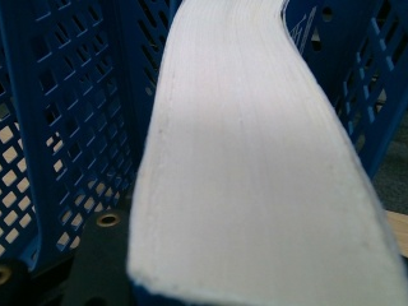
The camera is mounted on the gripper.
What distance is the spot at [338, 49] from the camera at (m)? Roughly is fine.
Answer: 0.18 meters
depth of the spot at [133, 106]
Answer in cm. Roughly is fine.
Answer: 25 centimeters
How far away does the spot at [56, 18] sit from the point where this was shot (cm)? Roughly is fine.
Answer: 15 centimeters
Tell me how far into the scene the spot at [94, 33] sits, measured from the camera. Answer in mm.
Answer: 183 millimeters
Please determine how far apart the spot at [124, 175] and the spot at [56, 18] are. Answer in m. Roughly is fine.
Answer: 0.16 meters
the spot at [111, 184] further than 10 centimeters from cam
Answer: yep
